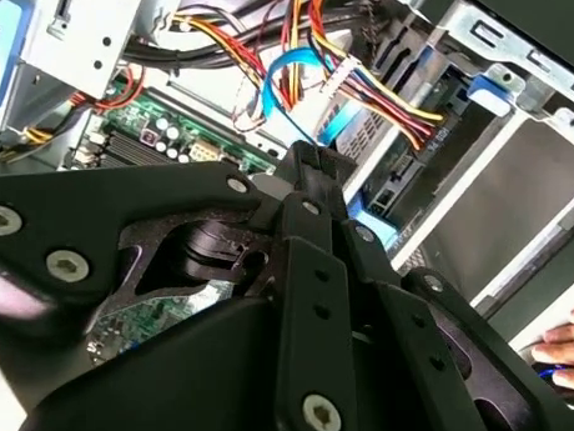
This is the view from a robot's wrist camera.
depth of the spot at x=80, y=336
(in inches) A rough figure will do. 3 inches.
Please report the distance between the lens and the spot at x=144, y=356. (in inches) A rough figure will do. 3 inches.
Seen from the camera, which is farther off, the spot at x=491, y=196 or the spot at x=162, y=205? The spot at x=491, y=196.
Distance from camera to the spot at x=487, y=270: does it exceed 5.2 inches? Yes.
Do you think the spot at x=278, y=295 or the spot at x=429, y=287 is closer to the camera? The spot at x=278, y=295.
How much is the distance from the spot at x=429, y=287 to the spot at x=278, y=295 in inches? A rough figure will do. 2 inches.
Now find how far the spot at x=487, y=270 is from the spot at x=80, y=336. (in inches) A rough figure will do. 10 inches.
